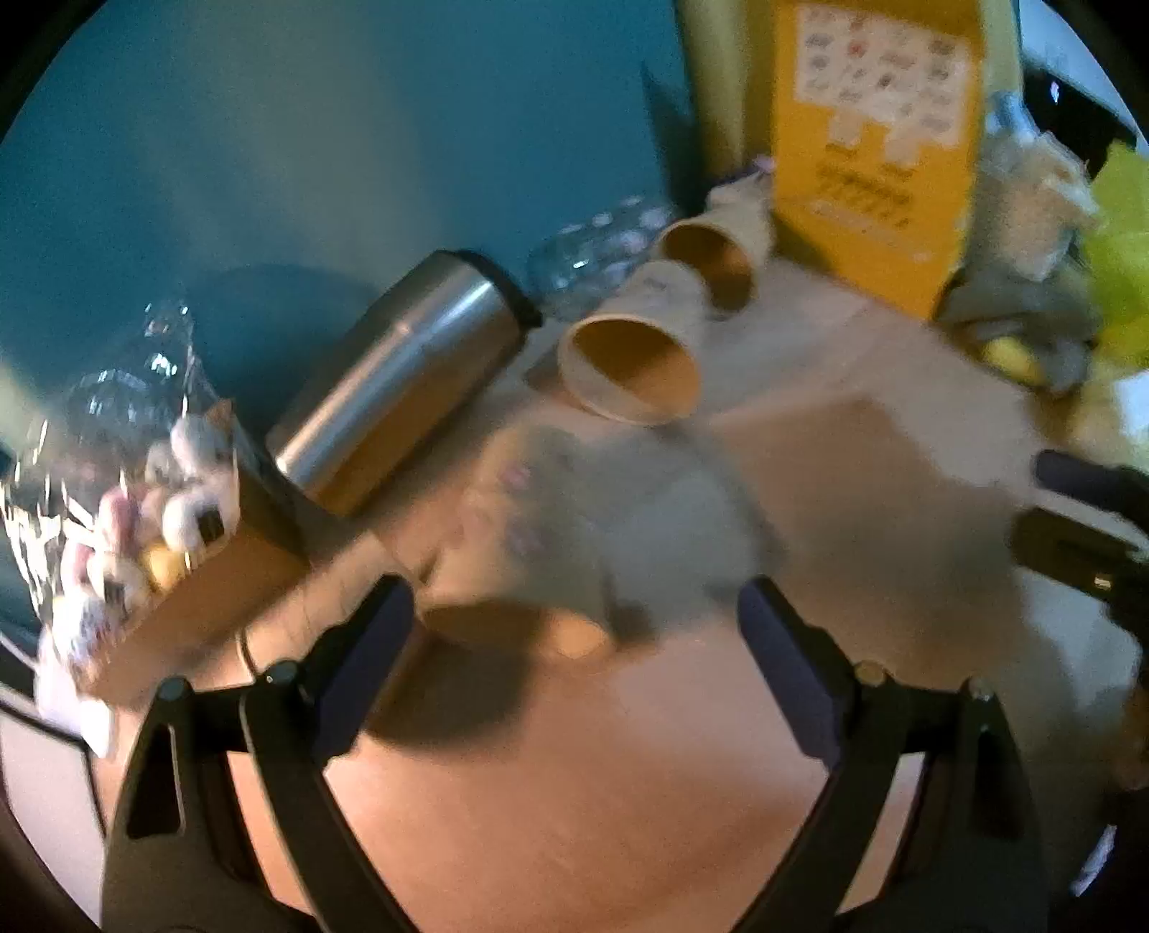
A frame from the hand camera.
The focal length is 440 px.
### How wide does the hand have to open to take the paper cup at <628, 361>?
Approximately 66mm

